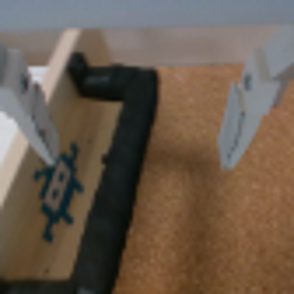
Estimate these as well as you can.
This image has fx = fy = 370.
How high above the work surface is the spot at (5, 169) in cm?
18 centimeters
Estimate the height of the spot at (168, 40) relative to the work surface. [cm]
4 centimeters
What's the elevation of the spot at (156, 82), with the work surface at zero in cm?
15 centimeters
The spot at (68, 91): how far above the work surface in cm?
15 centimeters
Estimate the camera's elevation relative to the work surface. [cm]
38 centimeters
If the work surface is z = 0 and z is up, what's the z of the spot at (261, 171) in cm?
0 centimeters
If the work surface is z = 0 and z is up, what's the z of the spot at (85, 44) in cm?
16 centimeters
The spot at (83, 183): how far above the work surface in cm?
8 centimeters
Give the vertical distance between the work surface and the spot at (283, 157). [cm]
0 centimeters
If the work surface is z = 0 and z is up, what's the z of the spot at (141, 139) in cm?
15 centimeters
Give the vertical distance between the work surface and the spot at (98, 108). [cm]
10 centimeters
